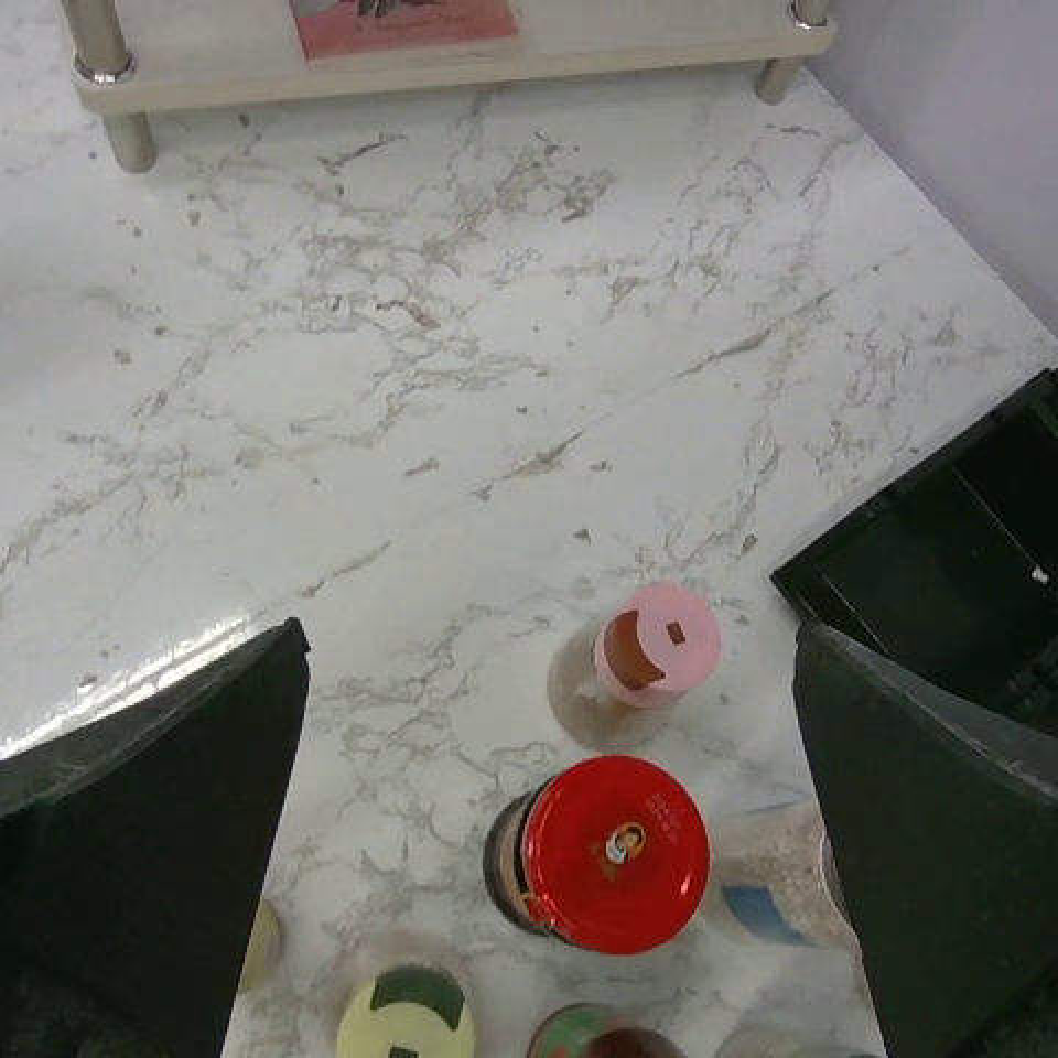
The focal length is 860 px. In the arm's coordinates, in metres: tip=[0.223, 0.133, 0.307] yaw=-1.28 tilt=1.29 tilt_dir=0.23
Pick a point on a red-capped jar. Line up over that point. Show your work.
Red-capped jar: pixel (596, 860)
Going straight down, the gripper lands at: (423, 822)
Error right in the image ≈ 0.050 m
Error up in the image ≈ -0.025 m
Image right, in the arm's axes = (cos(yaw), sin(yaw)) = (cos(-1.28), sin(-1.28)) = (0.287, -0.958)
Image up, in the arm's axes = (-sin(yaw), cos(yaw)) = (0.958, 0.287)
Move = error right · image right + error up · image up = 0.050 · (0.287, -0.958) + (-0.025) · (0.958, 0.287) = (-0.010, -0.055) m
New position = tip + move = (0.223, 0.133) + (-0.010, -0.055) = (0.213, 0.078) m
Length of the move = √((-0.010)² + (-0.055)²) = 0.056 m
Already lined up (within 0.02 m)? 0.056 ≥ 0.02, so no
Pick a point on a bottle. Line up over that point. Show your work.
Bottle: pixel (616, 682)
Going straight down, the gripper lands at: (423, 822)
Error right in the image ≈ 0.072 m
Error up in the image ≈ 0.049 m
Image right, in the arm's axes = (cos(yaw), sin(yaw)) = (cos(-1.28), sin(-1.28)) = (0.287, -0.958)
Image up, in the arm's axes = (-sin(yaw), cos(yaw)) = (0.958, 0.287)
Move = error right · image right + error up · image up = 0.072 · (0.287, -0.958) + 0.049 · (0.958, 0.287) = (0.068, -0.055) m
New position = tip + move = (0.223, 0.133) + (0.068, -0.055) = (0.291, 0.078) m
Length of the move = √(0.068² + (-0.055)²) = 0.087 m
Already lined up (within 0.02 m)? 0.087 ≥ 0.02, so no
